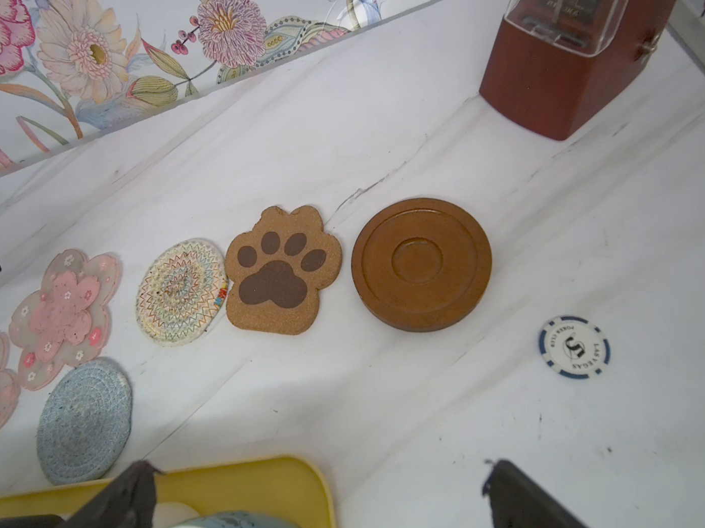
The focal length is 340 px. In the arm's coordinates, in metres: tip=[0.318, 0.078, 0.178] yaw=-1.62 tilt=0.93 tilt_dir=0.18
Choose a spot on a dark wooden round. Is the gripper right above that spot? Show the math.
Dark wooden round: at (423, 253)
Going straight down, the gripper lands at: (383, 462)
Offset right in the image ≈ 0.046 m
Offset up in the image ≈ 0.145 m
Image right, in the arm's axes = (cos(yaw), sin(yaw)) = (cos(-1.62), sin(-1.62)) = (-0.049, -0.999)
Image up, in the arm's axes = (-sin(yaw), cos(yaw)) = (0.999, -0.049)
Move = offset right × image right + offset up × image up = 0.046 × (-0.049, -0.999) + 0.145 × (0.999, -0.049) = (0.143, -0.053) m
Target = tip + move = (0.318, 0.078) + (0.143, -0.053) = (0.461, 0.025) m
Length of the move = √(0.143² + (-0.053)²) = 0.153 m
Lined up (within 0.02 m)? 0.153 ≥ 0.02, so no
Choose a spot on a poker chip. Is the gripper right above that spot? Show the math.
Poker chip: at (574, 346)
Going straight down, the gripper lands at: (383, 462)
Offset right in the image ≈ 0.135 m
Offset up in the image ≈ 0.066 m
Image right, in the arm's axes = (cos(yaw), sin(yaw)) = (cos(-1.62), sin(-1.62)) = (-0.049, -0.999)
Image up, in the arm's axes = (-sin(yaw), cos(yaw)) = (0.999, -0.049)
Move = offset right × image right + offset up × image up = 0.135 × (-0.049, -0.999) + 0.066 × (0.999, -0.049) = (0.059, -0.138) m
Target = tip + move = (0.318, 0.078) + (0.059, -0.138) = (0.377, -0.060) m
Length of the move = √(0.059² + (-0.138)²) = 0.150 m
Lined up (within 0.02 m)? 0.150 ≥ 0.02, so no
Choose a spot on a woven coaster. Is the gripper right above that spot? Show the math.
Woven coaster: at (85, 418)
Going straight down, the gripper lands at: (383, 462)
Offset right in the image ≈ -0.274 m
Offset up in the image ≈ 0.037 m
Image right, in the arm's axes = (cos(yaw), sin(yaw)) = (cos(-1.62), sin(-1.62)) = (-0.049, -0.999)
Image up, in the arm's axes = (-sin(yaw), cos(yaw)) = (0.999, -0.049)
Move = offset right × image right + offset up × image up = -0.274 × (-0.049, -0.999) + 0.037 × (0.999, -0.049) = (0.050, 0.272) m
Target = tip + move = (0.318, 0.078) + (0.050, 0.272) = (0.368, 0.350) m
Length of the move = √(0.050² + 0.272²) = 0.277 m
Lined up (within 0.02 m)? 0.277 ≥ 0.02, so no
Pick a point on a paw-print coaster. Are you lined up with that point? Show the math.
Paw-print coaster: at (284, 257)
Going straight down, the gripper lands at: (383, 462)
Offset right in the image ≈ -0.076 m
Offset up in the image ≈ 0.162 m
Image right, in the arm's axes = (cos(yaw), sin(yaw)) = (cos(-1.62), sin(-1.62)) = (-0.049, -0.999)
Image up, in the arm's axes = (-sin(yaw), cos(yaw)) = (0.999, -0.049)
Move = offset right × image right + offset up × image up = -0.076 × (-0.049, -0.999) + 0.162 × (0.999, -0.049) = (0.166, 0.068) m
Target = tip + move = (0.318, 0.078) + (0.166, 0.068) = (0.484, 0.146) m
Length of the move = √(0.166² + 0.068²) = 0.179 m
Lined up (within 0.02 m)? 0.179 ≥ 0.02, so no
